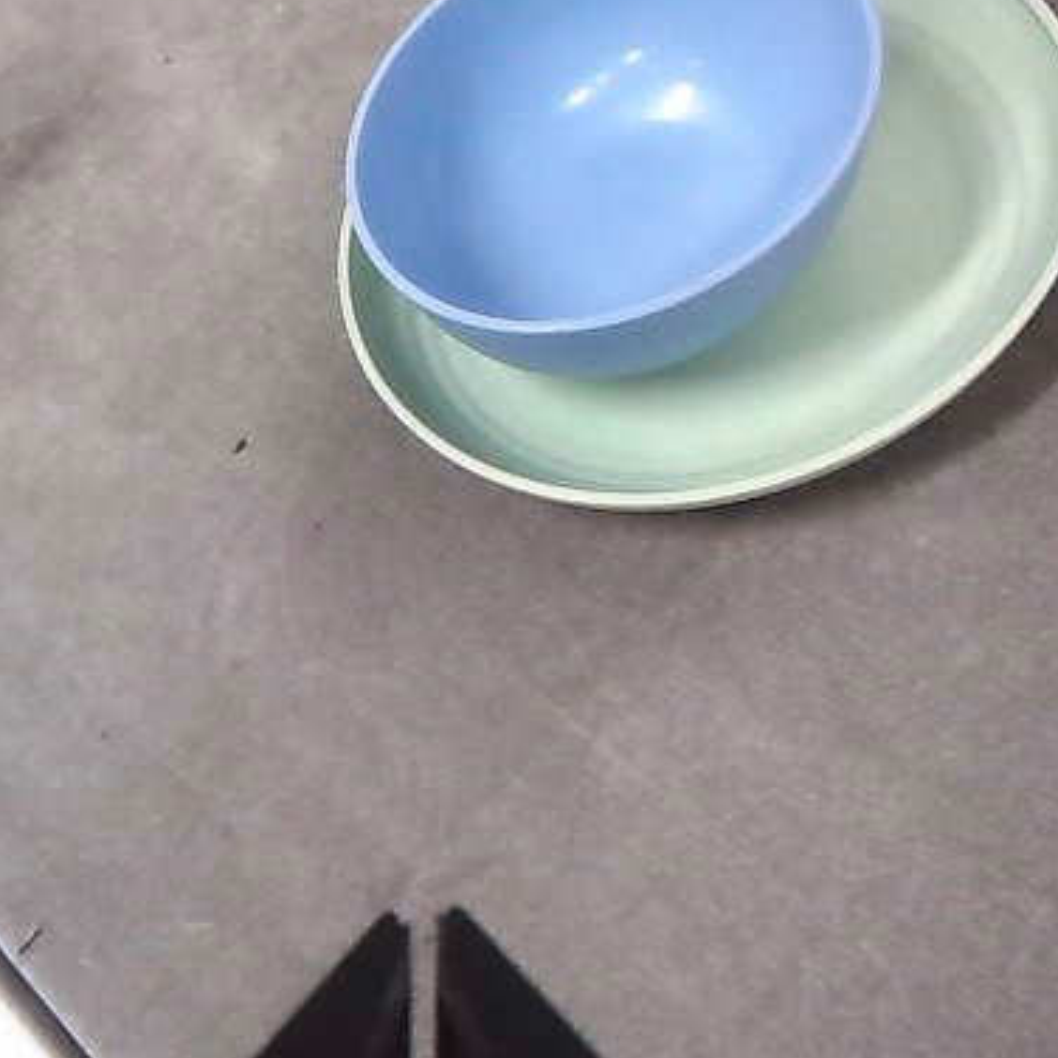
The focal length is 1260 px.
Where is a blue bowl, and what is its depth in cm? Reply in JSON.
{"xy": [597, 167], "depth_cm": 37.8}
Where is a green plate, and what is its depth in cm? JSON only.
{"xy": [966, 209], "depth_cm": 33.4}
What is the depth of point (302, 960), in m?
0.320
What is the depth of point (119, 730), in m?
0.365
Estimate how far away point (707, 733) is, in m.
0.308
